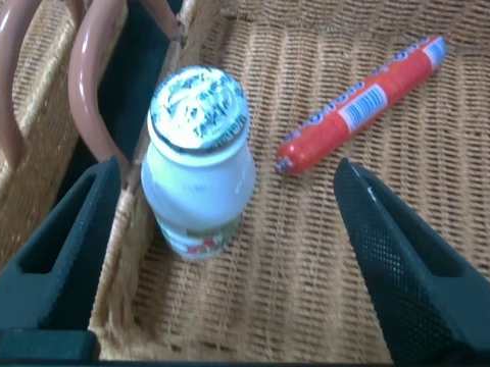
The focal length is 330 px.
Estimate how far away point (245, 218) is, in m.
0.24
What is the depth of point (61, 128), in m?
0.24
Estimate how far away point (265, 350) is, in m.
0.21
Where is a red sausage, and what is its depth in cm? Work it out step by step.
Pixel: (357, 102)
Endpoints: (350, 89), (373, 120)
Apparent size = √((373 - 350)² + (120 - 89)²) = 39 px
True size ≈ 2.9 cm
Distance = focal length × true size / apparent size = 330 × 2.9 / 39 = 24.5 cm
